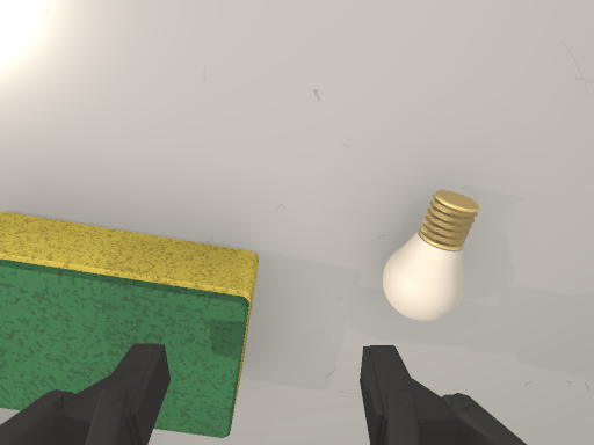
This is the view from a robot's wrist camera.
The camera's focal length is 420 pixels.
Prompt: How far are the gripper fingertips from the bulb (centimeters)?
Response: 6.9

Prompt: Find the gripper-frame vertical offset from the pointing axis to the sponge. Use centimeters. Positive means down.
Response: -1.0

Prompt: Am I, at my fingertips, closer than 3.1 cm to point (288, 221)?
Response: No

Prompt: How big is the sideways gap from the hand to the sponge, and which way (centimeters)? Count right as positive.
Response: -5.2

Prompt: Point (478, 343): still ahead of the fingertips after they advance 3 cm in the direction they face?
Response: Yes

Prompt: Is the closest approach of the TCP's axis to point (167, 293) within 2 cm?
Response: No

